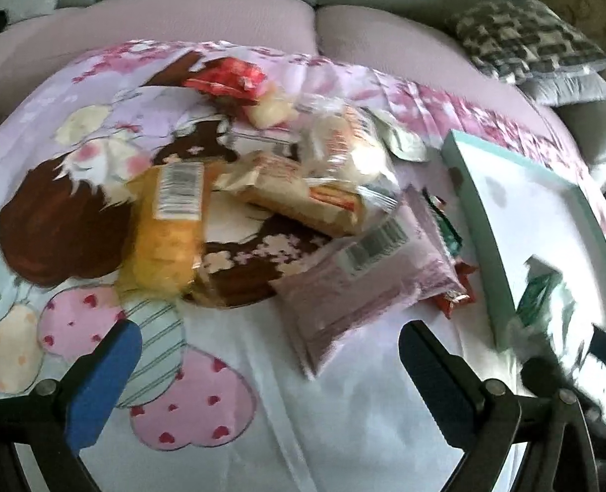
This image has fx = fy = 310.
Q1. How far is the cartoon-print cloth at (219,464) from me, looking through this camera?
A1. 12.6 cm

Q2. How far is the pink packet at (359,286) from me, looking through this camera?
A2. 15.0 cm

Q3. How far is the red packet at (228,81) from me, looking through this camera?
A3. 23.8 cm

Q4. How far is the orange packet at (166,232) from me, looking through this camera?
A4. 14.8 cm

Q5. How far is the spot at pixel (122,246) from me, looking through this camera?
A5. 17.9 cm

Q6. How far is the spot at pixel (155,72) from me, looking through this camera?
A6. 29.1 cm

